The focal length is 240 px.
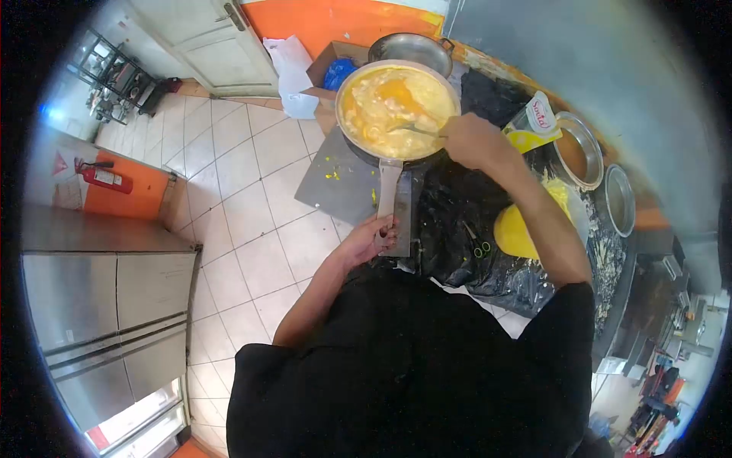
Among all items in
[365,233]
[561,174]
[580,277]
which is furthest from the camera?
[561,174]

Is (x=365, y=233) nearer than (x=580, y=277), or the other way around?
(x=580, y=277)

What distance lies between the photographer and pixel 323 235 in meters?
1.50

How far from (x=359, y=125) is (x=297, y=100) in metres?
1.06

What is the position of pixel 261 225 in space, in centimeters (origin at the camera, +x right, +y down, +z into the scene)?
(-80.3, -8.9, 148.0)

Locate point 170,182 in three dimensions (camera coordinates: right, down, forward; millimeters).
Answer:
(-1798, -483, 1393)

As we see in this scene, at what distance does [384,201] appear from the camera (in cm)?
49.1

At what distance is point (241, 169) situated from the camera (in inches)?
57.57

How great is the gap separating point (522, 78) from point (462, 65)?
0.27m

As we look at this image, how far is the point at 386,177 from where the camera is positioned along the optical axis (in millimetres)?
493

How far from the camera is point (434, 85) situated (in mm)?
500

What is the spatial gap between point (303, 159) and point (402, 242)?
3.870ft

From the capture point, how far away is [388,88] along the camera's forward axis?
50.8cm

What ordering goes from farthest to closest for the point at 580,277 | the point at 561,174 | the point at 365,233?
the point at 561,174, the point at 365,233, the point at 580,277

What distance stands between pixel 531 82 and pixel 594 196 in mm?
551

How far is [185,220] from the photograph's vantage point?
1.43 metres

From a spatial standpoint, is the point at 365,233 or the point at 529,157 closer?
the point at 365,233

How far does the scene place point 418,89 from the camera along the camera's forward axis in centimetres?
50.4

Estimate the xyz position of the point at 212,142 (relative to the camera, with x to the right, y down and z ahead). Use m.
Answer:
(-1.316, -0.763, 1.407)

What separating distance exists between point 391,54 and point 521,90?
547 mm

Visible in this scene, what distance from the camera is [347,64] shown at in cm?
94.3

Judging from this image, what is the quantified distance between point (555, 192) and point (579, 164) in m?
0.44
